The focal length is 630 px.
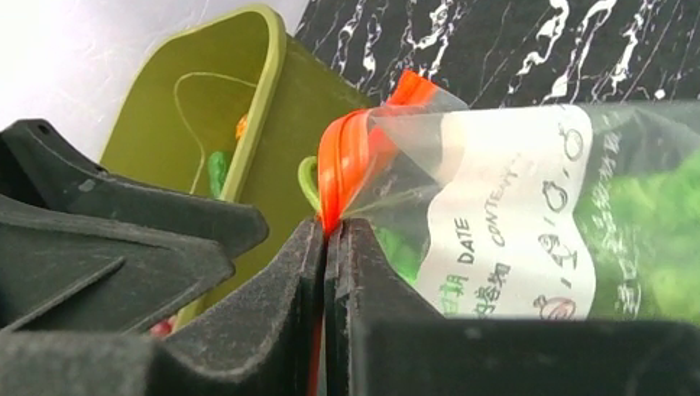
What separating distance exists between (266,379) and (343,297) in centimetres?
3.1

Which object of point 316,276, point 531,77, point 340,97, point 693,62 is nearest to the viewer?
point 316,276

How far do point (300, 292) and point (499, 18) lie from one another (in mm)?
506

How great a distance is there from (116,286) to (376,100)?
46.1 cm

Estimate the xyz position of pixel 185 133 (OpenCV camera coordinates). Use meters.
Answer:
(-0.185, -0.073, 0.708)

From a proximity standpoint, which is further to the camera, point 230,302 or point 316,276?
point 316,276

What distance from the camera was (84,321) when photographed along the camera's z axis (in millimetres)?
206

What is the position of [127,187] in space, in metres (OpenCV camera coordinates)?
(-0.095, -0.005, 0.269)

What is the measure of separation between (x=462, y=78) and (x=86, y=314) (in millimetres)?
425

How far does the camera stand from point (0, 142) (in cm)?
26.8

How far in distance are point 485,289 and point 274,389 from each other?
10.2 centimetres

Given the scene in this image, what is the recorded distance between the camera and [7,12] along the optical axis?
25.13 inches

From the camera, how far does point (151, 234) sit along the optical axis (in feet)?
0.677

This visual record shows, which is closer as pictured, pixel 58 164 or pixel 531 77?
pixel 58 164

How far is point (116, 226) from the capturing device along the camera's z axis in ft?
0.681

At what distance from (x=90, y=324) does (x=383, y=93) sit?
0.465 metres

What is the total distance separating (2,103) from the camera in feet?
2.140

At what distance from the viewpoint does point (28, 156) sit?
0.889ft

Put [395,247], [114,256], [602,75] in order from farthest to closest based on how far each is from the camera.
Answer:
[602,75] > [114,256] > [395,247]

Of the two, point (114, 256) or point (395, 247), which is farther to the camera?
point (114, 256)

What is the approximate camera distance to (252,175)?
1.511 ft

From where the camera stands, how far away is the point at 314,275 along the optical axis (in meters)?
0.119

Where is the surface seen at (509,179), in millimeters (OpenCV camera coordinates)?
(45, -5, 174)
